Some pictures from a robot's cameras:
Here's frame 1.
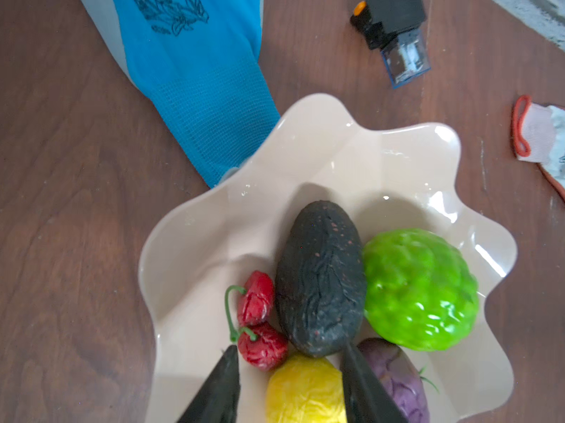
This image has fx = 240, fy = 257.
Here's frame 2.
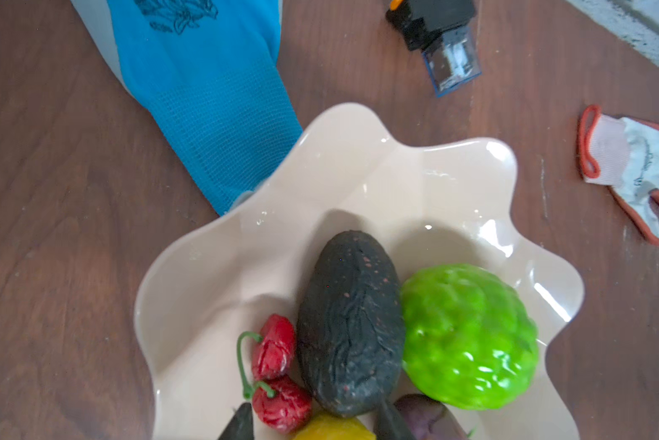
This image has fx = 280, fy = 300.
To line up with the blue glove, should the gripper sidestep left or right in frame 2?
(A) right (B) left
(B) left
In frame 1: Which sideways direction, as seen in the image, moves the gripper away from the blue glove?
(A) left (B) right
(B) right
